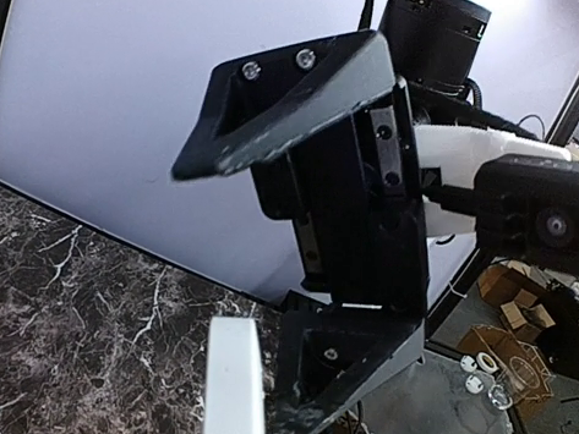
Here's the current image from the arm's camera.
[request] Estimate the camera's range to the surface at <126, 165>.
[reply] 72.1 centimeters
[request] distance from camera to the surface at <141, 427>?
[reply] 42.5 centimeters
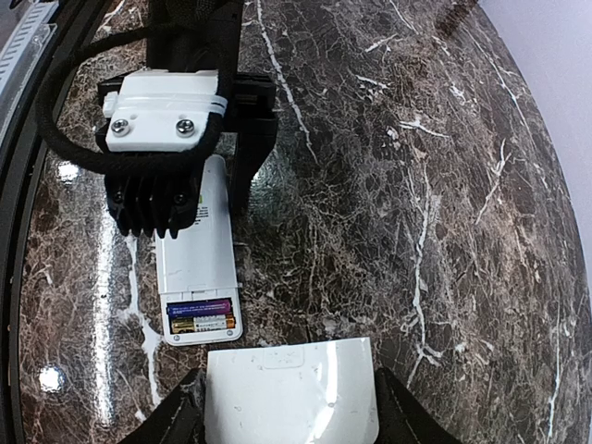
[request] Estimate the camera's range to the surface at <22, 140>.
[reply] 21.3 centimeters
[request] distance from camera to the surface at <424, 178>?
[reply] 29.9 centimeters
